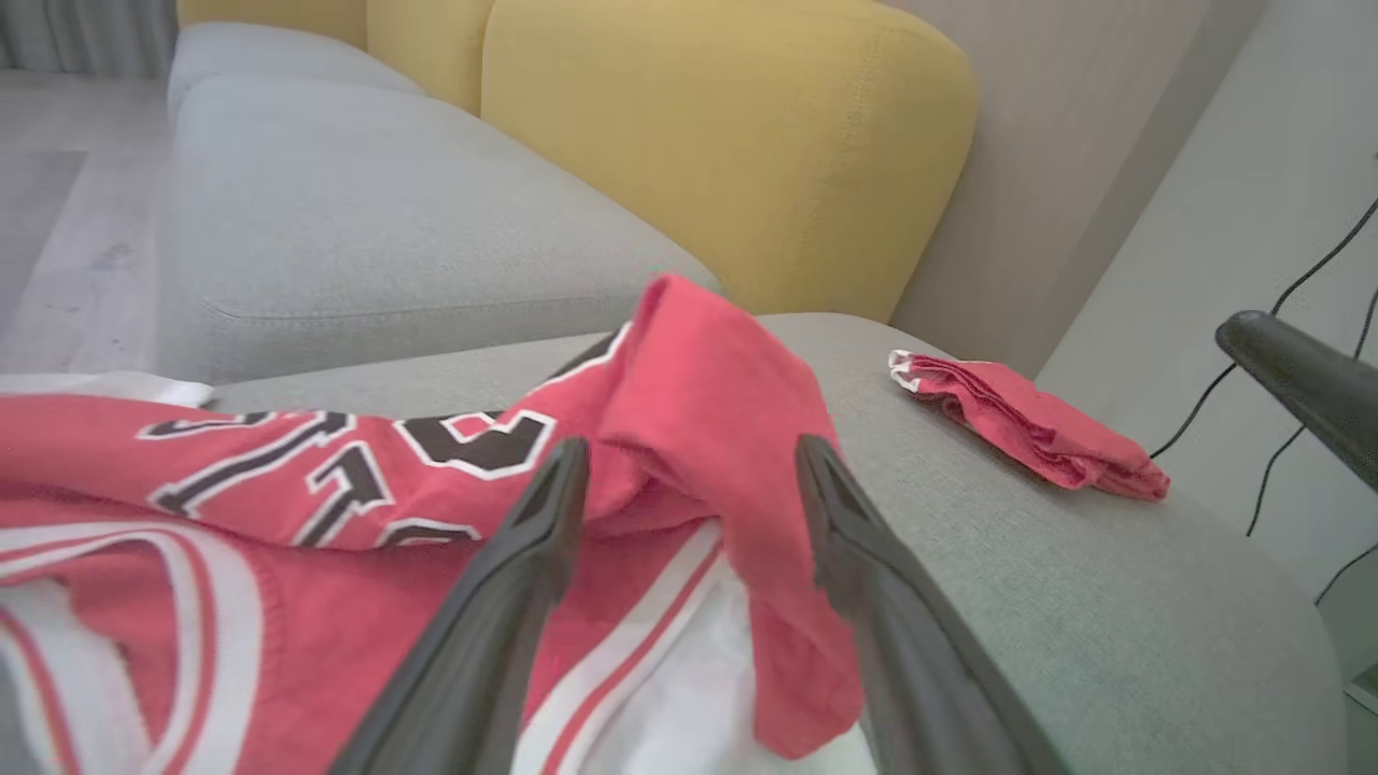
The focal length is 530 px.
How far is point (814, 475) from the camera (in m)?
0.092
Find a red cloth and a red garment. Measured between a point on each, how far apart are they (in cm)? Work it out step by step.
Red cloth: at (1021, 418), depth ≈ 34.5 cm
Red garment: at (227, 628), depth ≈ 13.9 cm
Offset in the image plane ≈ 35.0 cm
Depth offset = 34.5 - 13.9 = 20.6 cm
Total distance = sqrt(offset in the image plane^2 + depth offset^2) = sqrt(35.0^2 + 20.6^2) = 40.6 cm
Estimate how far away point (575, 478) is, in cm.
9.2
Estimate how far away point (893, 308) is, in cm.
84.8
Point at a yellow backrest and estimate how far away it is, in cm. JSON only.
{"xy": [762, 120], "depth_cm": 65.8}
